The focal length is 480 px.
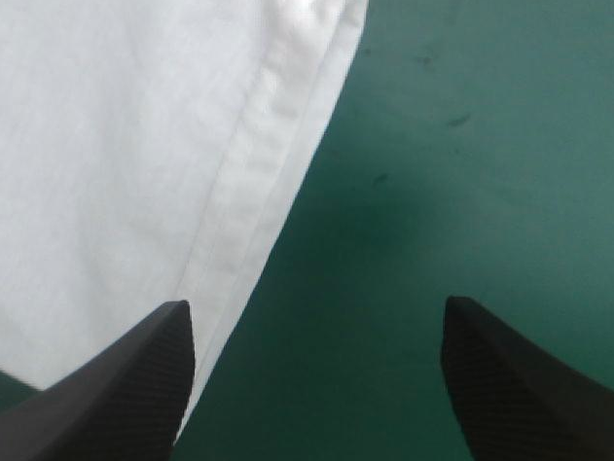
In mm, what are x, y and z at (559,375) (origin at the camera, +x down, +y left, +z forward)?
(25, -43, 83)

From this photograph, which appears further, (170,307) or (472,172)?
(472,172)

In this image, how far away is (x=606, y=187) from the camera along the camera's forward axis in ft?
0.551

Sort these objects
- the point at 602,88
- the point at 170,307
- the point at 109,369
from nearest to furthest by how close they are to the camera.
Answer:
the point at 109,369 → the point at 170,307 → the point at 602,88

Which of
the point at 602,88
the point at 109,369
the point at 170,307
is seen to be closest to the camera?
the point at 109,369

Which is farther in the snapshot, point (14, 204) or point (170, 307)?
point (14, 204)

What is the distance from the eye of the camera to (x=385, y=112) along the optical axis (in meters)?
0.162

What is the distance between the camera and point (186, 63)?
0.505 ft

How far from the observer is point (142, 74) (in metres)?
0.155

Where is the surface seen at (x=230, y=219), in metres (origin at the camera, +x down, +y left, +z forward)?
(-0.004, 0.027, 0.172)

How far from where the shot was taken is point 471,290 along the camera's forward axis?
17.9 centimetres

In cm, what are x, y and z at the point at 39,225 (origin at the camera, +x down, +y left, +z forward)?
(-0.2, 9.5, 17.3)

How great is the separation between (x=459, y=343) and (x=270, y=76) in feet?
0.329

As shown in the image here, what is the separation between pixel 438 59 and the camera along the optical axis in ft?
0.516

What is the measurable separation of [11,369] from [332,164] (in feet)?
0.483

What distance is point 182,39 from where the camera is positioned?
0.152m

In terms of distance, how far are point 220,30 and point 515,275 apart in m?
0.134

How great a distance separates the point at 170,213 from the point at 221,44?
0.061 metres

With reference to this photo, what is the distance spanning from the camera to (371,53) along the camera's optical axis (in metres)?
0.157

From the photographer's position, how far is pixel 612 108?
161 millimetres

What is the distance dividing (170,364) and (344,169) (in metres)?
0.090

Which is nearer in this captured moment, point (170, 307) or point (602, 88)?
point (170, 307)
